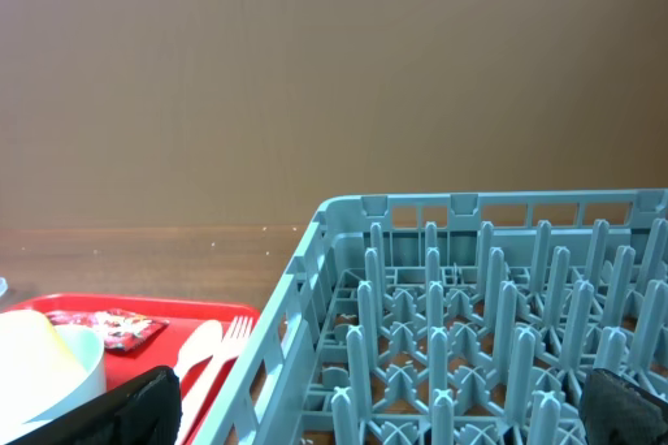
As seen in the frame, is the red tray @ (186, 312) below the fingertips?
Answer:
no
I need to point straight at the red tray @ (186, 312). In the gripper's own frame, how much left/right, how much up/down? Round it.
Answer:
left: 0.21 meters; down: 0.19 meters
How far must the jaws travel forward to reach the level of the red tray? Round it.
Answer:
0.29 meters
